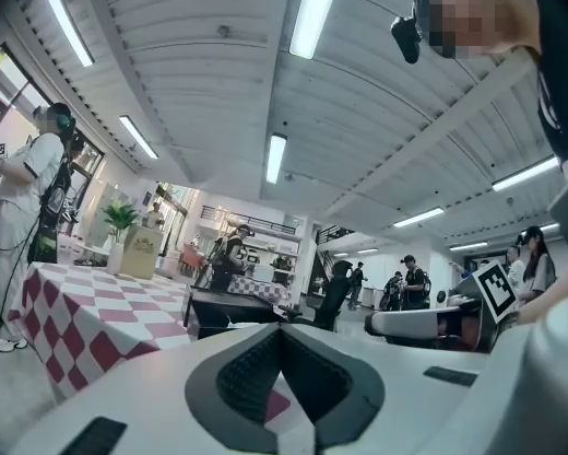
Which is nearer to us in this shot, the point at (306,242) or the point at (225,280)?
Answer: I'd say the point at (225,280).
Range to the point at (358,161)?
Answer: Maybe 2.53 metres.
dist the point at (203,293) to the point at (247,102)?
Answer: Somewhere around 2.35 metres.
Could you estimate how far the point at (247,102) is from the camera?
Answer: Its depth is about 1.87 metres.
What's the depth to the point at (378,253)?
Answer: 5.06 metres from the camera.
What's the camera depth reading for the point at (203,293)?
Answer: Estimated at 0.43 metres.
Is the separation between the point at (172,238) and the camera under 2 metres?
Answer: No
